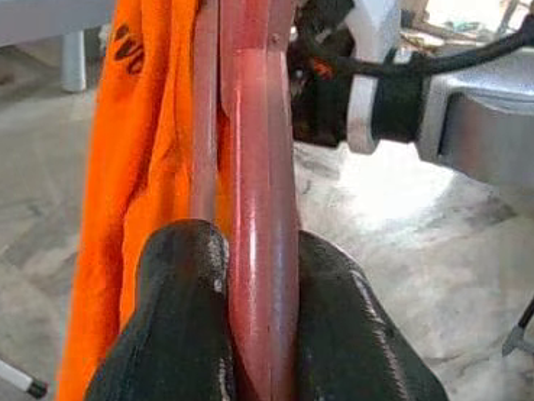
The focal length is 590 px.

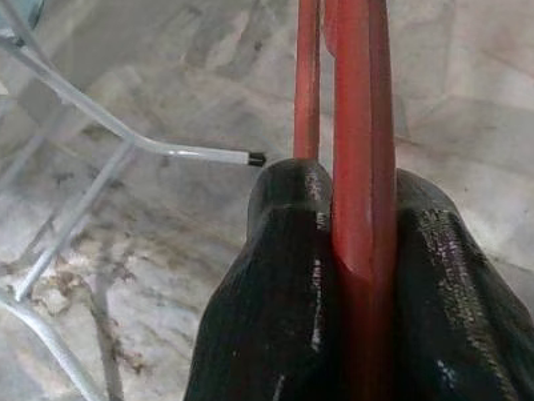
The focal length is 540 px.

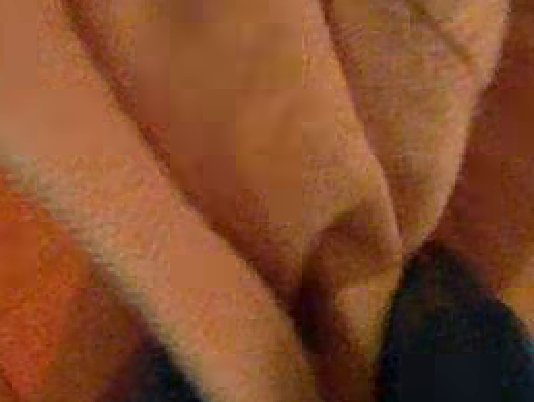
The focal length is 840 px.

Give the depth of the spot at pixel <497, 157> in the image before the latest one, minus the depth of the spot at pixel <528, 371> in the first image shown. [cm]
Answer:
-45.0 cm
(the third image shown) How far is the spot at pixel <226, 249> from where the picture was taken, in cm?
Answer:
7.3 cm
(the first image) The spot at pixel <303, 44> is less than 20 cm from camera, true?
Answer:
Nope
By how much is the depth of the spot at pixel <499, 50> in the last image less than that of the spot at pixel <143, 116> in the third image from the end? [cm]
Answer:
5.6 cm
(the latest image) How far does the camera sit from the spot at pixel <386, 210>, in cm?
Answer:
7.9 cm
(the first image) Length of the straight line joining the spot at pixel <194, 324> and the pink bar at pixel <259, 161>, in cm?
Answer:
2.4 cm
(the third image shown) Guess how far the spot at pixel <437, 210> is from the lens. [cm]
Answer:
8.5 cm
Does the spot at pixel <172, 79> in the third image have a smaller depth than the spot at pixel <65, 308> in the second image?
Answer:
Yep
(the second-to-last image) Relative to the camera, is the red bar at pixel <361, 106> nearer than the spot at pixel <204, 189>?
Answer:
Yep
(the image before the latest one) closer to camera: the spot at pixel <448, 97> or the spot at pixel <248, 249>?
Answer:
The spot at pixel <248, 249>
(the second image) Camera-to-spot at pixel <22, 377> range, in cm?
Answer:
102.2 cm
